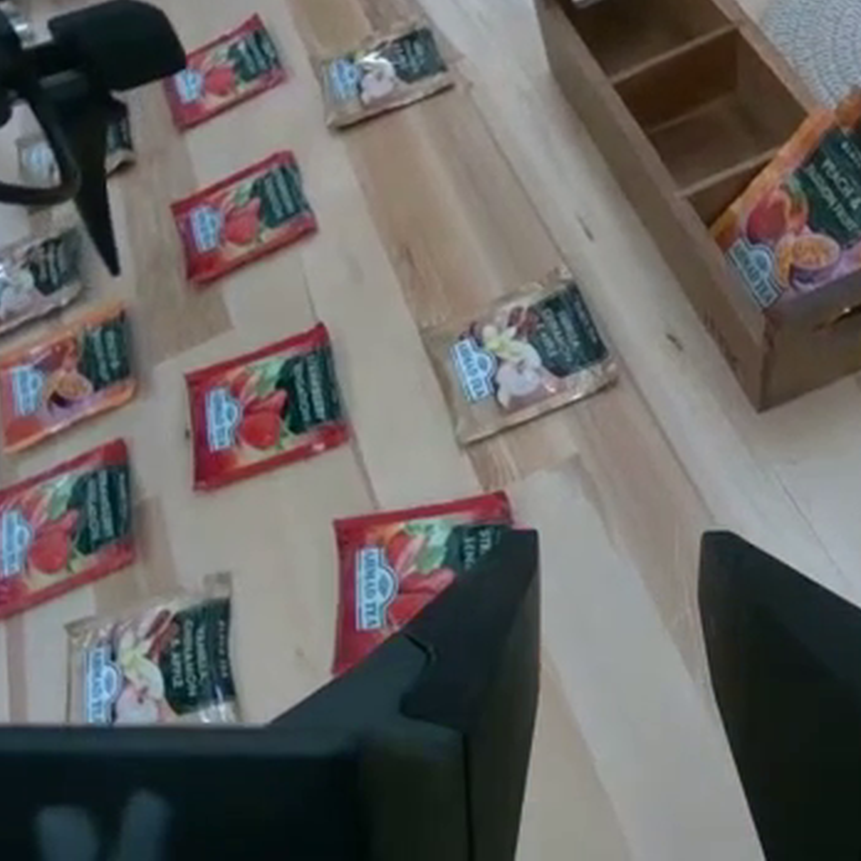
In this gripper-camera shot, is the orange tea sachet at column 807, row 226 positioned more than 100 mm from the fingertips, measured point to point? Answer in JSON.
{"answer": true}
Determine if the orange tea sachet at column 807, row 226 sits right or left of the red tea sachet at column 55, row 518 in the picture. Answer in JSON.
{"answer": "right"}
If the orange tea sachet at column 807, row 226 were slid to the red tea sachet at column 55, row 518, which way would it move in the image, down or up? Answer in JSON.
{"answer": "down"}
